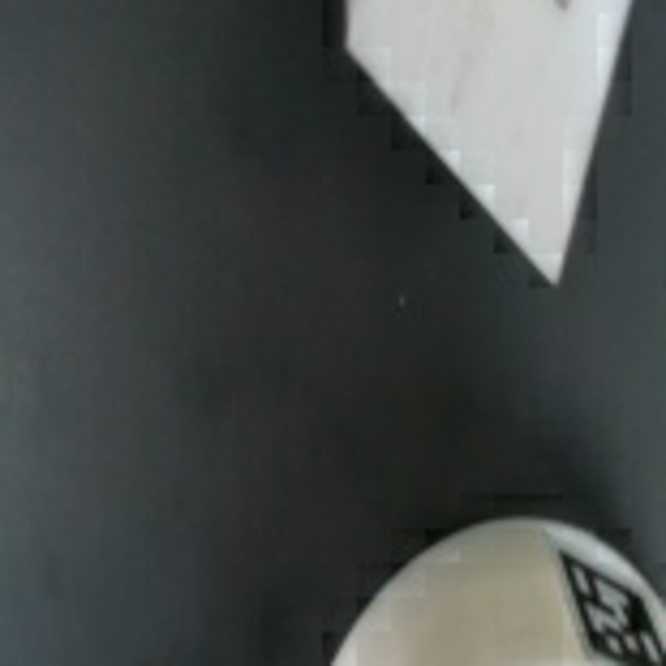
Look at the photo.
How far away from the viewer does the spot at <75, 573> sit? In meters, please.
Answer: 0.144
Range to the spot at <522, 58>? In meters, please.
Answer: 0.088
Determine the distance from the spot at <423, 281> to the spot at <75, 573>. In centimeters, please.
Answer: 7.9
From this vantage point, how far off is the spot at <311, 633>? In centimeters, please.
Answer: 14.7
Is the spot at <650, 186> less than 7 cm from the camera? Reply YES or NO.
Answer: NO
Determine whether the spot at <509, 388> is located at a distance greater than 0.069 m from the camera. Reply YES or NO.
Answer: YES
